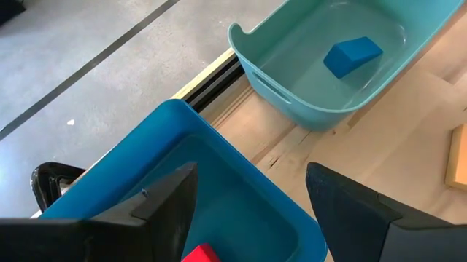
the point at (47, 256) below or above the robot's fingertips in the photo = below
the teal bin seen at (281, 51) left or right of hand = right
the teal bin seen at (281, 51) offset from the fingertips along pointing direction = 21.7 centimetres
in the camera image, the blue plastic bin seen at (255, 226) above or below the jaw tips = below
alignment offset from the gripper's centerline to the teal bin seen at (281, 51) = 4.7 centimetres to the right; 5.1 centimetres up
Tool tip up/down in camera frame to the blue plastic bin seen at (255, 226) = down
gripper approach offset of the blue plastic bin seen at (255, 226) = 9.0 centimetres
